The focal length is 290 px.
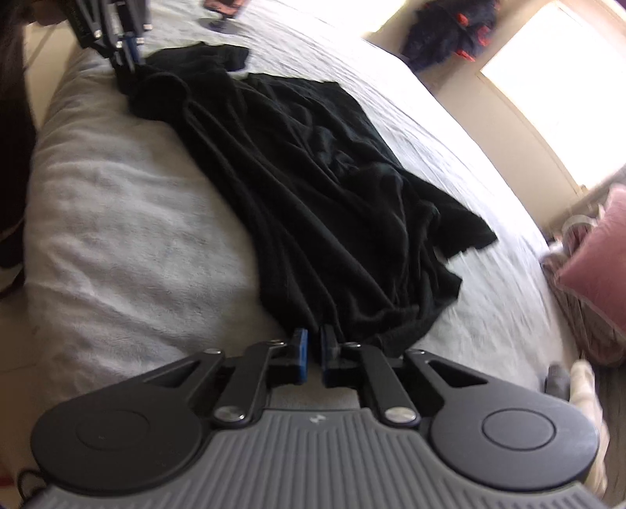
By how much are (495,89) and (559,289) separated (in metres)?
2.180

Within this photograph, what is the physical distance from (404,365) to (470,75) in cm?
292.6

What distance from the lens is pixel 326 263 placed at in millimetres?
184

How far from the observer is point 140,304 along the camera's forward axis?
0.381 ft

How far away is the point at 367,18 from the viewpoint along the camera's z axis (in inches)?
68.20

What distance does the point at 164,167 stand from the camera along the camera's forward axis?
164 mm

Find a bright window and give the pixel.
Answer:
[555,70]

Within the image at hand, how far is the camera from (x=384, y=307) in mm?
177

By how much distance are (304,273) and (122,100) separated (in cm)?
20.2

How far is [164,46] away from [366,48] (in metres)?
1.273

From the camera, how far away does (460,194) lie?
513 millimetres

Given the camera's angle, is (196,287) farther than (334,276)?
No

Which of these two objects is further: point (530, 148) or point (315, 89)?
point (530, 148)

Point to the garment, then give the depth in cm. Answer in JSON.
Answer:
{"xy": [313, 176], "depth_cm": 23.1}

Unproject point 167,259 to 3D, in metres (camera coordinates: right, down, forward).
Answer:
(-0.076, 0.000, 0.136)

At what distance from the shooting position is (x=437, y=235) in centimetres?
30.1

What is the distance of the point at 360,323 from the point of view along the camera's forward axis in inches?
6.29

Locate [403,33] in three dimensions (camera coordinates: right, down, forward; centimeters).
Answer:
(76.7, -196.8, 187.7)

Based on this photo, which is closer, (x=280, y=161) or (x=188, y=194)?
(x=188, y=194)
